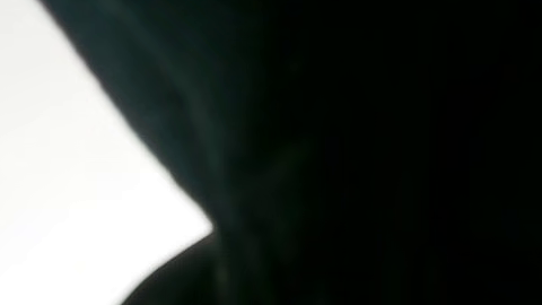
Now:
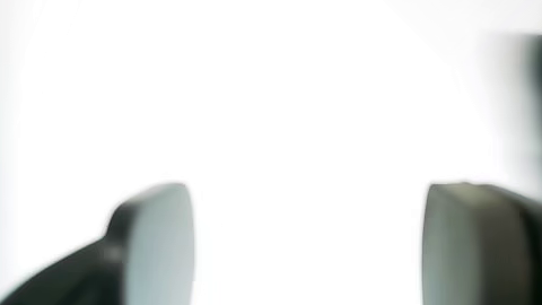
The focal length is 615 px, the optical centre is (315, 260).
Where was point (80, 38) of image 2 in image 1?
out of view
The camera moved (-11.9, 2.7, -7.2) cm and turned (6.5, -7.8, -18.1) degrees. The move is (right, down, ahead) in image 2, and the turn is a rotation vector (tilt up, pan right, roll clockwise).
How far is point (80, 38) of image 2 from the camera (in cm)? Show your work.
In image 1: out of view, so can't triangulate
Depth by eye ≈ 36.6 cm
